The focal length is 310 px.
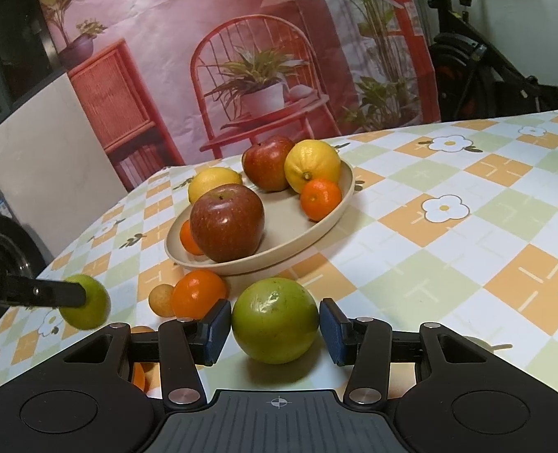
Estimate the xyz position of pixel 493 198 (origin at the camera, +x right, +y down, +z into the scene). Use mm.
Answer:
(176, -24, 206)

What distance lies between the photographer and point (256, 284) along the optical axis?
0.471 ft

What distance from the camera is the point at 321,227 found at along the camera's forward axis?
0.728 ft

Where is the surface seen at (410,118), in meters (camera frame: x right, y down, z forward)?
(0.522, -0.432, 1.089)

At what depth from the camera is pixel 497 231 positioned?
7.01 inches

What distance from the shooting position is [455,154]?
291mm

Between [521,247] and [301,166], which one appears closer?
[521,247]

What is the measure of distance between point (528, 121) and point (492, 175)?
0.619 feet

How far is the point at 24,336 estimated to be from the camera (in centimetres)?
28.6

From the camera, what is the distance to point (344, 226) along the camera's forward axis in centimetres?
25.4

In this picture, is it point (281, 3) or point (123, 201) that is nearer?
point (123, 201)

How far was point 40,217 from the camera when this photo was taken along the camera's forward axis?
1.073 meters

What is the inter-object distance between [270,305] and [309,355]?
0.051 metres

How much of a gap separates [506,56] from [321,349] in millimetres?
1488

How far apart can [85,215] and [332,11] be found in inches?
49.97

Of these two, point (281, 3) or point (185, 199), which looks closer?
point (185, 199)

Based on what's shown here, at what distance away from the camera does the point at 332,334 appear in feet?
0.363

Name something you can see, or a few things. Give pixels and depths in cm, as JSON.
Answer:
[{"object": "printed backdrop", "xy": [248, 49], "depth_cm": 83.4}]
